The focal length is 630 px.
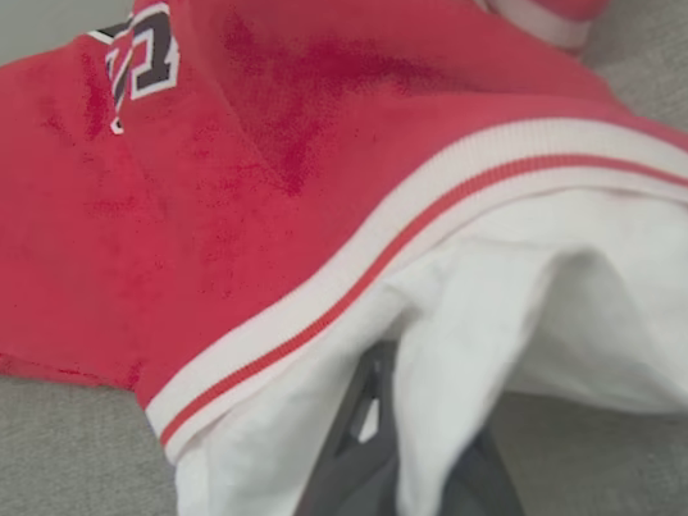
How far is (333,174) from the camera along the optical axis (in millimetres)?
145

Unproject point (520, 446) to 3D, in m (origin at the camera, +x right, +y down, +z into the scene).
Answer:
(0.034, 0.037, 0.117)

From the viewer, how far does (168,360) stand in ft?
0.559

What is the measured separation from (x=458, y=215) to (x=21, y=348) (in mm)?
166

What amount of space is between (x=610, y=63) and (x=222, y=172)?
0.102 metres

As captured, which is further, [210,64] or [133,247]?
[133,247]

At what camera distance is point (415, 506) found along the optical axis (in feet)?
0.231

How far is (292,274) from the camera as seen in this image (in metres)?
0.150

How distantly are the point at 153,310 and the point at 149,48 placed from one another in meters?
0.076

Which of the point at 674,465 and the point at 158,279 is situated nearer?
the point at 674,465

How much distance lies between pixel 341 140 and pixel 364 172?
0.042 ft

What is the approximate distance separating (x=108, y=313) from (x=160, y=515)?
2.57 inches

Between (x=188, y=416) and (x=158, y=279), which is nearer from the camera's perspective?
(x=188, y=416)

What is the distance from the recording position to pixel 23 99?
0.762 feet

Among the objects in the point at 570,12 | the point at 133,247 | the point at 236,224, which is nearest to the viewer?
the point at 570,12

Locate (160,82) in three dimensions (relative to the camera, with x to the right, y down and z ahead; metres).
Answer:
(-0.051, -0.049, 0.185)

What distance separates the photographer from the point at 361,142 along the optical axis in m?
0.138

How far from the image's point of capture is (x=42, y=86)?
0.763 ft

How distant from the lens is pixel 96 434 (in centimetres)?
18.6

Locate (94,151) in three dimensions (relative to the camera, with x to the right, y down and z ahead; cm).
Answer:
(-8.2, -3.5, 21.8)

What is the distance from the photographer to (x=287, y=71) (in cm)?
14.5

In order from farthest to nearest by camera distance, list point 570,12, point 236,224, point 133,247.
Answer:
point 133,247 > point 236,224 > point 570,12

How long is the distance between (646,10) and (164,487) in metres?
0.167
